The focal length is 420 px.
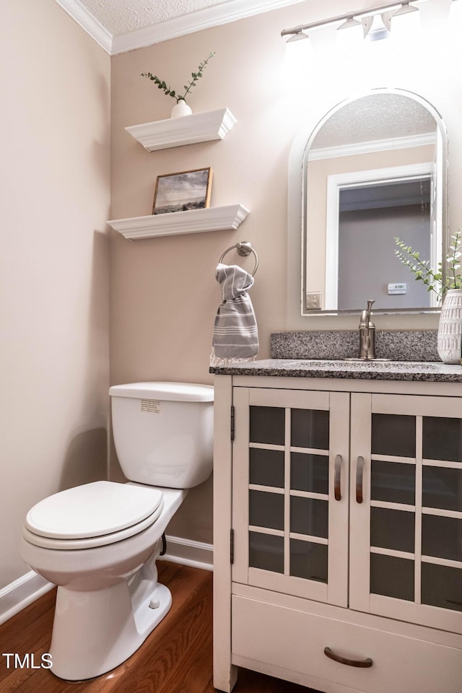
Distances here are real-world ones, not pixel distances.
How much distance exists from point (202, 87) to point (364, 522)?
1782mm

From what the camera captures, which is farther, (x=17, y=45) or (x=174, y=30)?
(x=174, y=30)

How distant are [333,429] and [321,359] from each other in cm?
54

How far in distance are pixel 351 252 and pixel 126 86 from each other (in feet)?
4.39

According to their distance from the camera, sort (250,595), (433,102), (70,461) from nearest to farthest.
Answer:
(250,595), (433,102), (70,461)

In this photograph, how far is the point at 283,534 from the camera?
111cm

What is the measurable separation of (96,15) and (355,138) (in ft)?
4.12

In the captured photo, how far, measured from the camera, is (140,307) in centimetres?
194

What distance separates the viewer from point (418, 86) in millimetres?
1471

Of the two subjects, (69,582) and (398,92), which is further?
(398,92)

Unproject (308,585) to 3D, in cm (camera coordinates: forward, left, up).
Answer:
(109, -20, -61)

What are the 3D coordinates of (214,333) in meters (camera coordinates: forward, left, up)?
(1.64, 0.07, 0.05)

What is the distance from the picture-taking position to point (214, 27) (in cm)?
179

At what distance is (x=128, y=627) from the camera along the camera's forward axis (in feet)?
4.36

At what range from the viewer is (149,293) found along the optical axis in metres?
1.92

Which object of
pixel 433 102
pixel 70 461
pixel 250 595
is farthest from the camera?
pixel 70 461

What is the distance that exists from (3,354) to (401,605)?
1.41 meters

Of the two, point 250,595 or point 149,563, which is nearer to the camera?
point 250,595

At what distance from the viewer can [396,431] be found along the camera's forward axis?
102cm

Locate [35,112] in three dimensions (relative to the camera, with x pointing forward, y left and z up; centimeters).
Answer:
(159, 73, 88)

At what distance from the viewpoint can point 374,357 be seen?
57.4 inches

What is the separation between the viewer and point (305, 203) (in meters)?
1.62

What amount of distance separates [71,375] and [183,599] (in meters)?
0.98
